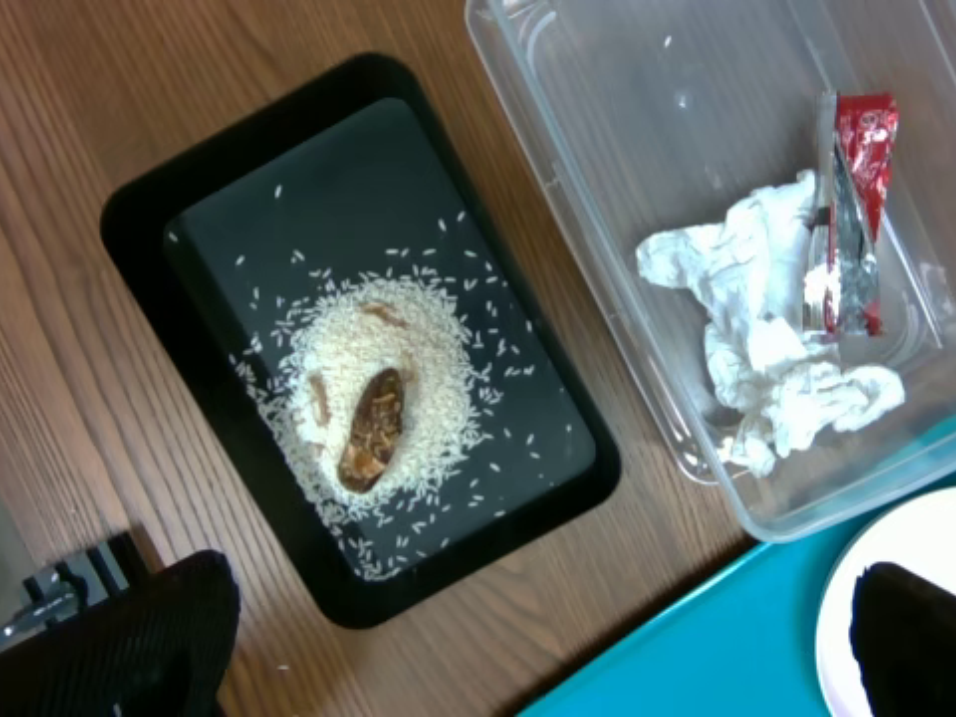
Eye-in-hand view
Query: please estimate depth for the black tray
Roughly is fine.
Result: 37 centimetres
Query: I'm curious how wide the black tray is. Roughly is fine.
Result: 19 centimetres
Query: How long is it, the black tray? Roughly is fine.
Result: 28 centimetres
